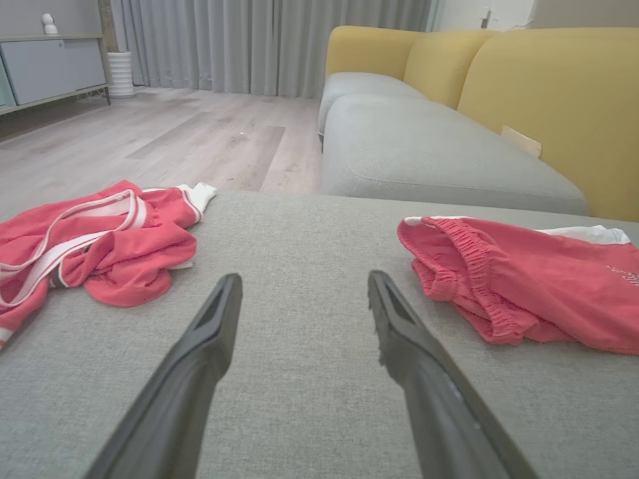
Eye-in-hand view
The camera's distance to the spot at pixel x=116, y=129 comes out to 81.0 inches.
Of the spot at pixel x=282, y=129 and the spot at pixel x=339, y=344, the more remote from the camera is the spot at pixel x=282, y=129.
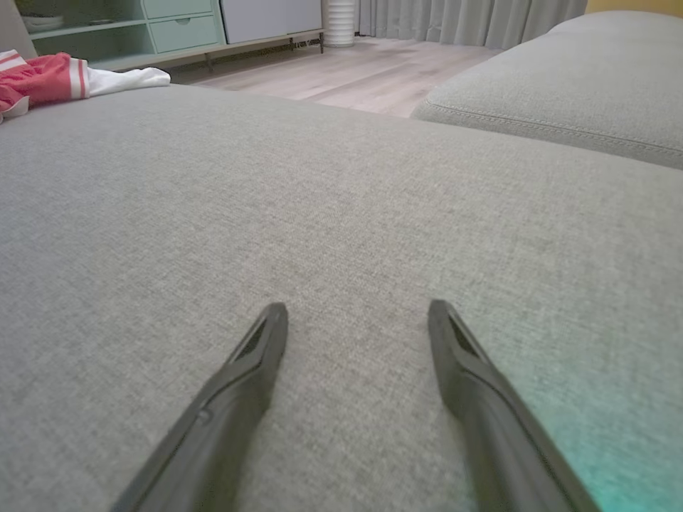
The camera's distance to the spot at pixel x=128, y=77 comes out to 16.0 inches.
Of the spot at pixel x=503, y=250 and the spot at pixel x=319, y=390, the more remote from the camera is the spot at pixel x=503, y=250.
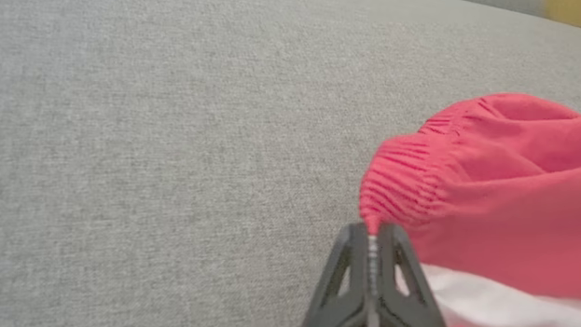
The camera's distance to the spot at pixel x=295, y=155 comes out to 8.4 inches.
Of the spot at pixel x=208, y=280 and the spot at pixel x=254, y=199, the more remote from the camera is the spot at pixel x=254, y=199.
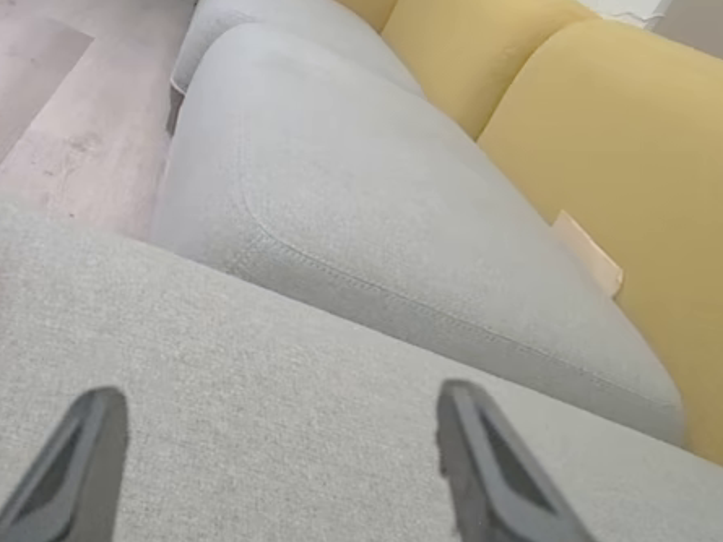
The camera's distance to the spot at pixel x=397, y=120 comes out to 50.8 inches.
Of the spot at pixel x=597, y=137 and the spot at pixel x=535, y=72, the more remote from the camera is the spot at pixel x=535, y=72.
